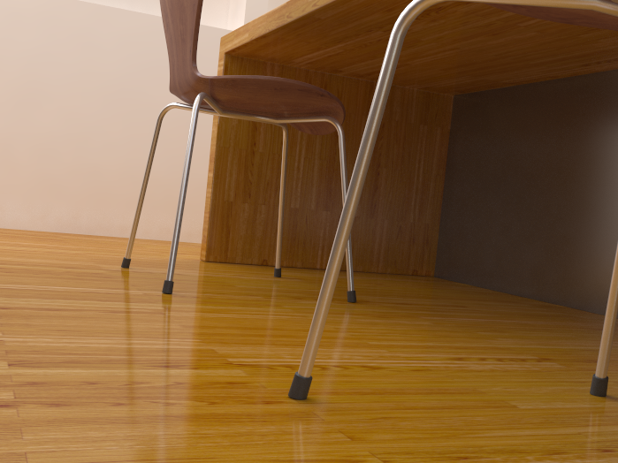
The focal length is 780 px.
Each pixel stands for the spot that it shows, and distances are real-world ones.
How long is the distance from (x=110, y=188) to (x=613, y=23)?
232 centimetres

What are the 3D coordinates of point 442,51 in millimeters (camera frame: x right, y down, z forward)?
(304, -409, 1785)

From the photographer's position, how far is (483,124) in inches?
87.7

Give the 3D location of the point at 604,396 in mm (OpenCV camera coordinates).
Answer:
(325, 181, 849)

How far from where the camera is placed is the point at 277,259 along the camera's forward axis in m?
1.87

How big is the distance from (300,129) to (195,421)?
1.23 m

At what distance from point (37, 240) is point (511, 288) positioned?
1.33 m

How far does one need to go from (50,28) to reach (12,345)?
209 centimetres

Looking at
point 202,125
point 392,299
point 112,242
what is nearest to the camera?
point 392,299

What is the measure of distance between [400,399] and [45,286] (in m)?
0.77

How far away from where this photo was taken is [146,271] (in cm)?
171

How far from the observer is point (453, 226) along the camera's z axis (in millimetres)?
2319

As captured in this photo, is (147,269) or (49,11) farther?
(49,11)

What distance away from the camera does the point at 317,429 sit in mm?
617

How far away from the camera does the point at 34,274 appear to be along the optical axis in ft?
4.79

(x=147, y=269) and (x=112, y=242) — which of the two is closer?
(x=147, y=269)

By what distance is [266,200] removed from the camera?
2.17m

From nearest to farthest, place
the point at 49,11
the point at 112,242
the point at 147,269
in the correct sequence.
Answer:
the point at 147,269 < the point at 112,242 < the point at 49,11

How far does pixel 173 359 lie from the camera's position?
832mm

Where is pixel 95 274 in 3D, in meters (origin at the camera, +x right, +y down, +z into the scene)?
(-0.42, 0.08, 1.56)

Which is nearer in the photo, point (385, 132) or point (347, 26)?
point (347, 26)

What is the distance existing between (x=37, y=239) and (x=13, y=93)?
62cm

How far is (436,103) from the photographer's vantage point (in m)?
2.36
